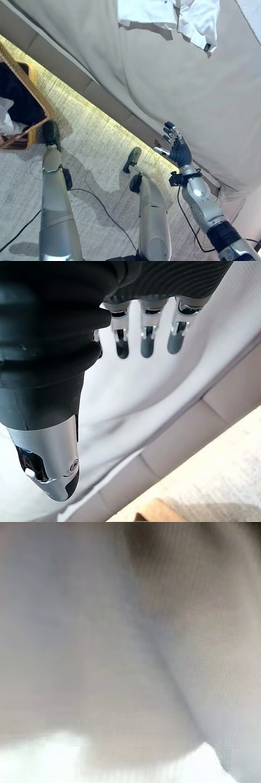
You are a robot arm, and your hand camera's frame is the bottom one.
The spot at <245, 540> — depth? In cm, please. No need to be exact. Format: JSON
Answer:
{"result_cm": 7}
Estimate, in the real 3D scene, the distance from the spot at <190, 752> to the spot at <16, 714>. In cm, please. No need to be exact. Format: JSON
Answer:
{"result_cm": 4}
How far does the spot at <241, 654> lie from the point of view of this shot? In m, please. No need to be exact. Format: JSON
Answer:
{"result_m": 0.06}
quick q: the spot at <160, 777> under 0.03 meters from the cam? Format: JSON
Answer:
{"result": false}
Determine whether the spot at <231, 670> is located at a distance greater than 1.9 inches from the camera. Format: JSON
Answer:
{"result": true}
